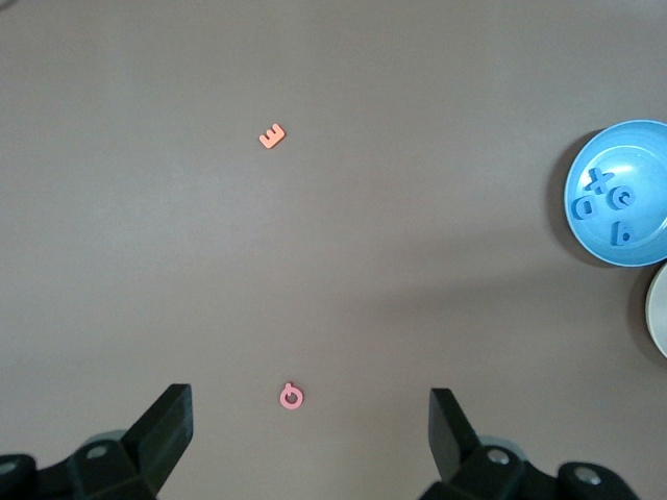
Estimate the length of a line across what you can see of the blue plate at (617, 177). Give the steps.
Actual size ≈ 18.8 cm
Edge pixels: (615, 125), (615, 264)
Apparent size = 264 - 125 = 139 px
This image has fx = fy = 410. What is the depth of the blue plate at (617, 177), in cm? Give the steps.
Depth = focal length × actual size / apparent size = 410 × 18.8 / 139 = 55.5 cm
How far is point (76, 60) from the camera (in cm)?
54.5
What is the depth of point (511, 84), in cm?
55.4
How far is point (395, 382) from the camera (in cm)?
58.6
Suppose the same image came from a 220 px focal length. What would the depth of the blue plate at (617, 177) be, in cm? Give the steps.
Depth = focal length × actual size / apparent size = 220 × 18.8 / 139 = 29.8 cm
